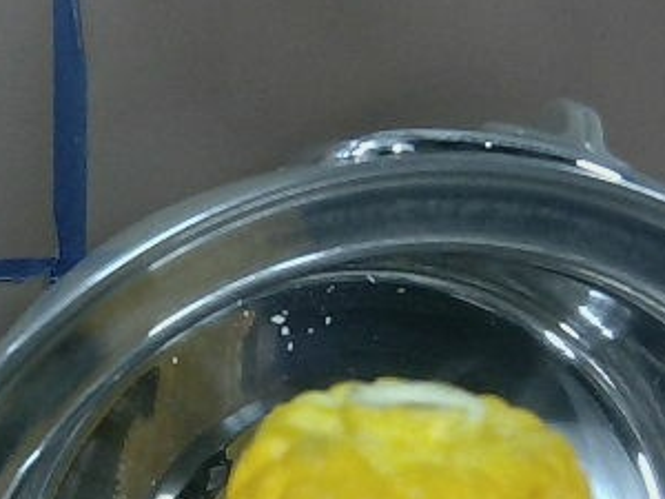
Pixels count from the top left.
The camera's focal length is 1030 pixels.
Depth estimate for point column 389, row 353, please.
286 millimetres
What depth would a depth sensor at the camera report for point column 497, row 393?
284 millimetres
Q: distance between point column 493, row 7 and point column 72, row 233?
154 millimetres
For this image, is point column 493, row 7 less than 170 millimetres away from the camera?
no
